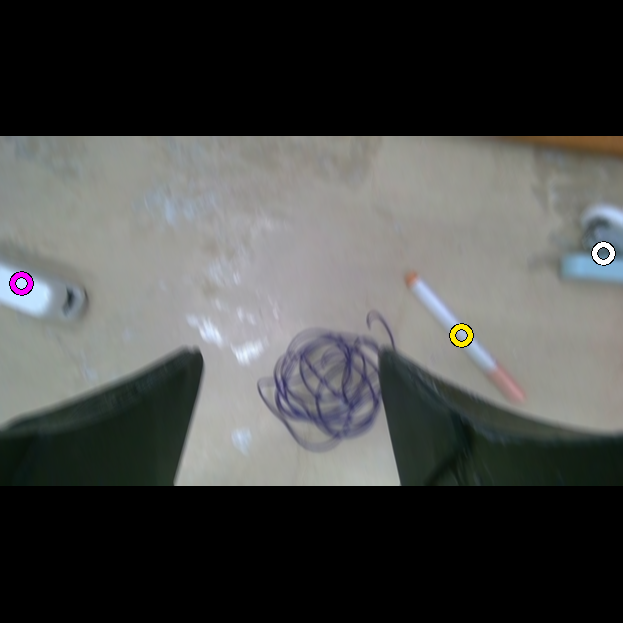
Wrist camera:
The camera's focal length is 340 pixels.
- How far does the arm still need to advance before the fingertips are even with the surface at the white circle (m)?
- Approx. 0.115m
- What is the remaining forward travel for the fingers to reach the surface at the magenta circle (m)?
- Approx. 0.110m
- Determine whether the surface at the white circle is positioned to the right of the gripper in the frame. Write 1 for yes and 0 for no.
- 1
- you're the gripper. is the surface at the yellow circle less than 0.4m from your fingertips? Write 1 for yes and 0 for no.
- 1
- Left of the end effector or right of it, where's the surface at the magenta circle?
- Left
